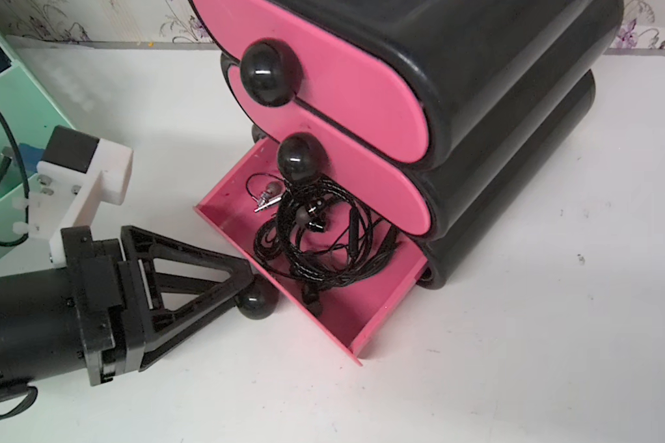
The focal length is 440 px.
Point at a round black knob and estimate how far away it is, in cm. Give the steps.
Pixel: (267, 67)
Endpoints: (239, 73), (300, 73)
Span in pixels = 300 - 239 = 61 px
Actual span ≈ 3.0 cm
Distance = focal length × actual span / span in pixels = 440 × 3.0 / 61 = 21.6 cm
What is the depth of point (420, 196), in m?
0.223
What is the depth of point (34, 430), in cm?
31.3
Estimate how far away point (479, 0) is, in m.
0.186
